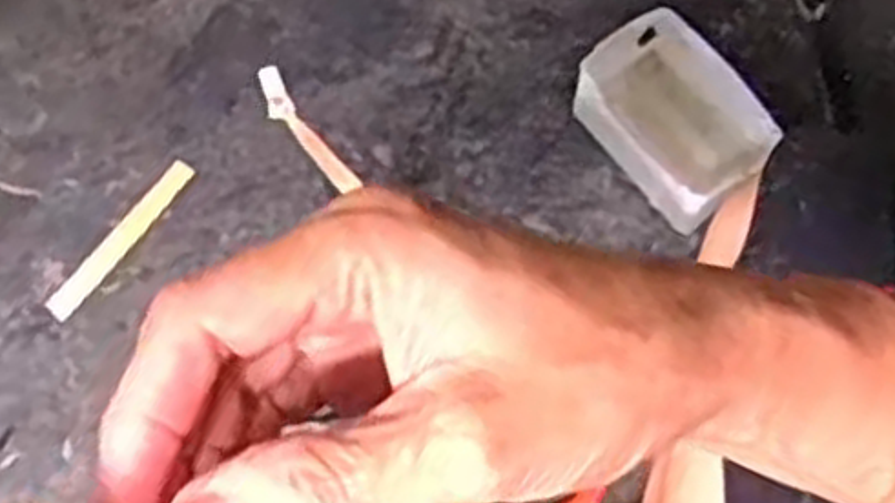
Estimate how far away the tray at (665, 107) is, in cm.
69.2
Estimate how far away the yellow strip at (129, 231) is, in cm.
68.0
